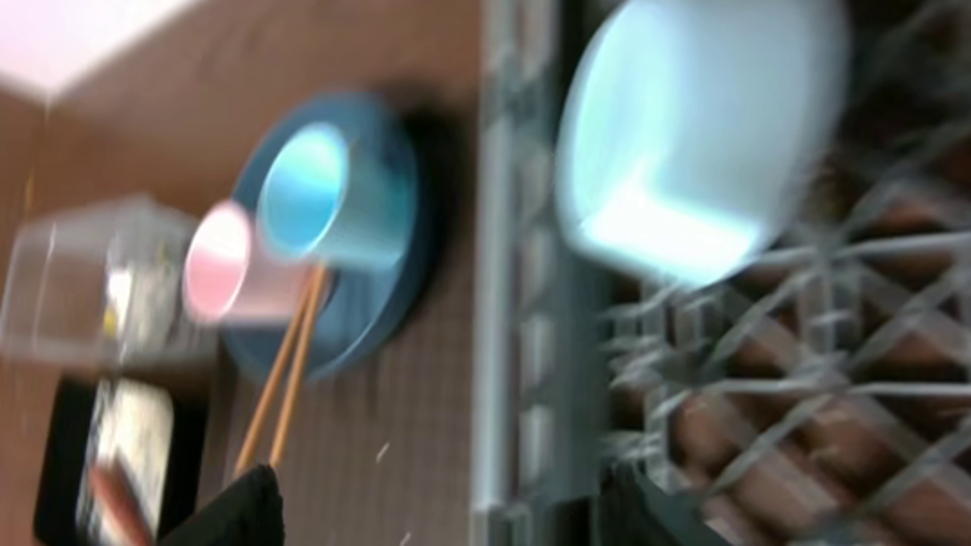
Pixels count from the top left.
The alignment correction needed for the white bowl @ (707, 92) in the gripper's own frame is 8.5 centimetres right and 5.5 centimetres up.
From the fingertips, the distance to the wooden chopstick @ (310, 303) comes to 30.6 centimetres.
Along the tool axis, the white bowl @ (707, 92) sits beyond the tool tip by 11.6 centimetres.
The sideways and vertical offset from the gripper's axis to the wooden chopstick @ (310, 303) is 7.9 centimetres left and 9.4 centimetres down.
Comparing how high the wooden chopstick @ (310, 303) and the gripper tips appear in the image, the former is higher.
